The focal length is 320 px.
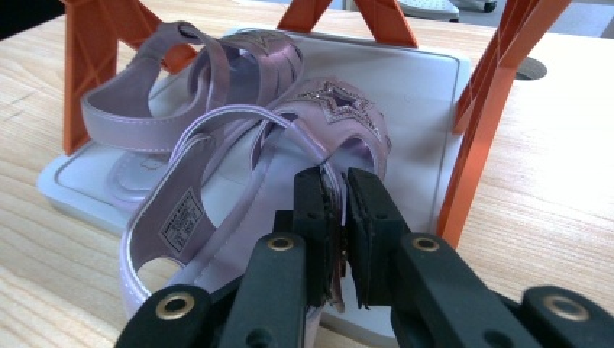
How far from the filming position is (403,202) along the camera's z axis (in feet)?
0.563

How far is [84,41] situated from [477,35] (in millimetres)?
352

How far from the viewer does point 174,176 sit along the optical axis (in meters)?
0.111

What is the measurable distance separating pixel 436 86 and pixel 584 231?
136 millimetres

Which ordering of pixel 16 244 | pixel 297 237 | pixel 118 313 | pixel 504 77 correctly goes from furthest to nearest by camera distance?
pixel 16 244 > pixel 118 313 > pixel 504 77 > pixel 297 237

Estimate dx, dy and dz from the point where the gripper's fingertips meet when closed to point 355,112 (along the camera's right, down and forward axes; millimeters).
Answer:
(12, -33, 22)

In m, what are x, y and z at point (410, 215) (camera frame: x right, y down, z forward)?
(0.055, 0.022, 0.165)

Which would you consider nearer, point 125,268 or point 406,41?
point 125,268

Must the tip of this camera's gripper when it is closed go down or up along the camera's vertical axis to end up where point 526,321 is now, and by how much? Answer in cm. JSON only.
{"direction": "down", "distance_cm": 1.9}

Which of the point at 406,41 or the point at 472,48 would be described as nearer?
the point at 406,41

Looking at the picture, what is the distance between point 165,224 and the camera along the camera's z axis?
0.110 m

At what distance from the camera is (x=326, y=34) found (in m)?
0.317

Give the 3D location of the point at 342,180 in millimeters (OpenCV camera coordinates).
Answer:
(12, 2, 107)

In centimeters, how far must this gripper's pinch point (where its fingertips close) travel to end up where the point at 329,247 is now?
3.5

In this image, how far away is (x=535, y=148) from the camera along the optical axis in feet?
0.685

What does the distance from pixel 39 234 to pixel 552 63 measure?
413 millimetres

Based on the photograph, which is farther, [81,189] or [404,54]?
[404,54]

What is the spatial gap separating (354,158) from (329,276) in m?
0.058

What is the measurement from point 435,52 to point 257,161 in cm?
21.6

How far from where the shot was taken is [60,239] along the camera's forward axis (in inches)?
6.89

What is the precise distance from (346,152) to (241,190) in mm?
79

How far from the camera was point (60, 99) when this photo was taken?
276mm

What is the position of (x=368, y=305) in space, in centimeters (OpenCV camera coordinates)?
(1.5, 3.3, 7.8)

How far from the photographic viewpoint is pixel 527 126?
0.736 feet

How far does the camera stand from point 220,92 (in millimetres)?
161

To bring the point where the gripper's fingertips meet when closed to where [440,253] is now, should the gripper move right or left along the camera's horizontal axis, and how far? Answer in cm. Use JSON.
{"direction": "right", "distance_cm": 1.9}

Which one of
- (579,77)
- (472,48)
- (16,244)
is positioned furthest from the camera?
(472,48)
